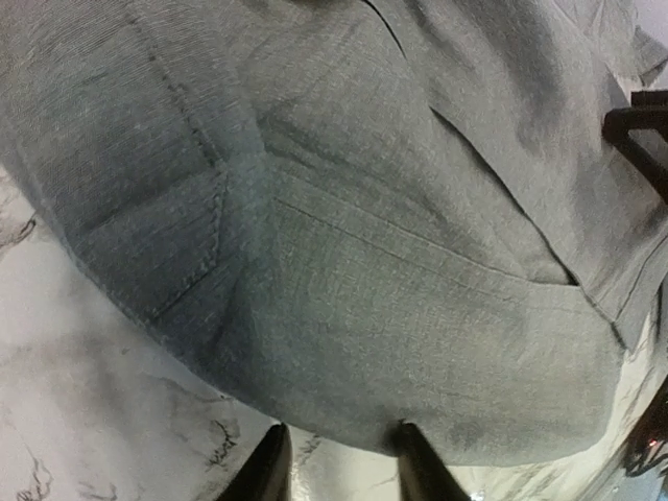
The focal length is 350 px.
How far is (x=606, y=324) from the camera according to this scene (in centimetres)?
19.0

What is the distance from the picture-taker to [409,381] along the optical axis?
0.439 feet

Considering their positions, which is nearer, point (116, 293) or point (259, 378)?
point (116, 293)

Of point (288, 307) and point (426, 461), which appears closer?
point (426, 461)

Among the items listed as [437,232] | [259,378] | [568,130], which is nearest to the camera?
[259,378]

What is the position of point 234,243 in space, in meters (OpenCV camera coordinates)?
(-0.033, -0.004, 0.107)

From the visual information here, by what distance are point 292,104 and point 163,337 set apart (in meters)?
0.086

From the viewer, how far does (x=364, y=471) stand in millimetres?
131

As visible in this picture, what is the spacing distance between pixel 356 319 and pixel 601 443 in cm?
28.8

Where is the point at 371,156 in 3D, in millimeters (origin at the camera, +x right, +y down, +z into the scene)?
(11, -36, 120)

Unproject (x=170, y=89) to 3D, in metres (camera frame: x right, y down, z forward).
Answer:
(-0.053, -0.053, 0.093)

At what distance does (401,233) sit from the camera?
0.425 ft

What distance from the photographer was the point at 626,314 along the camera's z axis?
0.626 feet

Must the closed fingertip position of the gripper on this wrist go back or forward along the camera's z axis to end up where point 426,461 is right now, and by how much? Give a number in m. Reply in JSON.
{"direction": "back", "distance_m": 0.024}

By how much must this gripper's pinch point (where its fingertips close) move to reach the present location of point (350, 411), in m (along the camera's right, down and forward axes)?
(0.003, 0.005, 0.032)

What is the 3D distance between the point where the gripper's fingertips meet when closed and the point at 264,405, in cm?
3.5

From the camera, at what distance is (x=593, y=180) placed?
16.6cm

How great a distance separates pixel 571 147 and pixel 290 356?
6.93 inches

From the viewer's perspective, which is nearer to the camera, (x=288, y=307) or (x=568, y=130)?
(x=288, y=307)

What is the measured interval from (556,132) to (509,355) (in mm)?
118

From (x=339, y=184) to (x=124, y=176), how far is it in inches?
2.80

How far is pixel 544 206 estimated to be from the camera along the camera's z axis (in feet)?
0.518

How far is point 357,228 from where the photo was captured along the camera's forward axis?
0.124 metres

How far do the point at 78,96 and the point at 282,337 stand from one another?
106 mm

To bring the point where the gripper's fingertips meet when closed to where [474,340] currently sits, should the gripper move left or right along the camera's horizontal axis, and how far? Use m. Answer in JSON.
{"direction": "right", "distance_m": 0.058}

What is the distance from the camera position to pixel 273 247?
0.114 m

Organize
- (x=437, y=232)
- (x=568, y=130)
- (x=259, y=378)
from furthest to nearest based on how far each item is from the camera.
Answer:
(x=568, y=130) > (x=437, y=232) > (x=259, y=378)
